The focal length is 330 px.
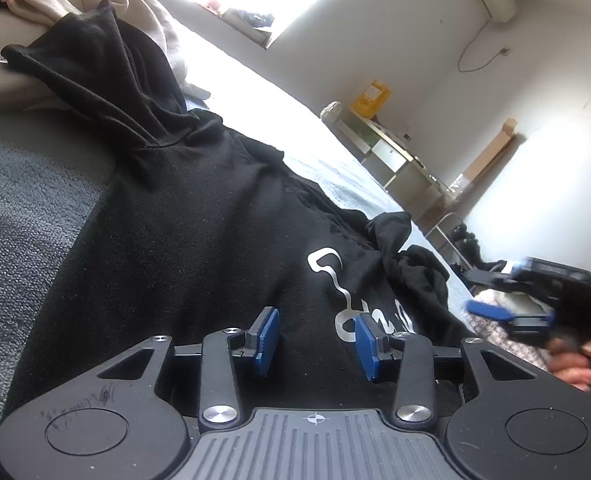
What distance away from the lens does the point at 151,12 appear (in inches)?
10.96

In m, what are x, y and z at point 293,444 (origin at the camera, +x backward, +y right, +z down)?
(-0.054, -0.001, 0.039)

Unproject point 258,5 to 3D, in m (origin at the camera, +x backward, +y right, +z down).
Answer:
(-1.900, -0.294, -1.666)

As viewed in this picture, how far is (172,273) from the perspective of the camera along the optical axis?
13.0 centimetres

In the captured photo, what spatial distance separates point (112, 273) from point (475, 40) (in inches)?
113.30

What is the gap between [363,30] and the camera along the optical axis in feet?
5.85

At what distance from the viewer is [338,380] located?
0.15m

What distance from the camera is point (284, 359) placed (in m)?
0.14

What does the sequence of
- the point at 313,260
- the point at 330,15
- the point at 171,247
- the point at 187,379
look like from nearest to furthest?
1. the point at 187,379
2. the point at 171,247
3. the point at 313,260
4. the point at 330,15

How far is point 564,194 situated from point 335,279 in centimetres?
178.5

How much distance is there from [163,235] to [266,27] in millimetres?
2233

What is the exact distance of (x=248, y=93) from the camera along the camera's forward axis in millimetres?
658

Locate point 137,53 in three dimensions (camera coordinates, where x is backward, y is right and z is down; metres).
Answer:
(-0.227, -0.139, -0.160)

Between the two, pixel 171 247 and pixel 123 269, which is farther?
pixel 171 247

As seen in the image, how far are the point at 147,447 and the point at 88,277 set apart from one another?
2.83 inches

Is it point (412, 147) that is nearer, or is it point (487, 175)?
point (487, 175)

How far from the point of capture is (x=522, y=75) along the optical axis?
1638mm

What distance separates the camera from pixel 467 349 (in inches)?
3.26

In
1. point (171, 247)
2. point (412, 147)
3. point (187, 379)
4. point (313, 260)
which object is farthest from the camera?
point (412, 147)

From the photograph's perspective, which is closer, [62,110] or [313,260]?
[62,110]

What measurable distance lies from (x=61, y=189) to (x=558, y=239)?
185.2cm

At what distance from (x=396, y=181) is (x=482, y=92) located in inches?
41.22

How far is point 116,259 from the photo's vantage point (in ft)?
0.37
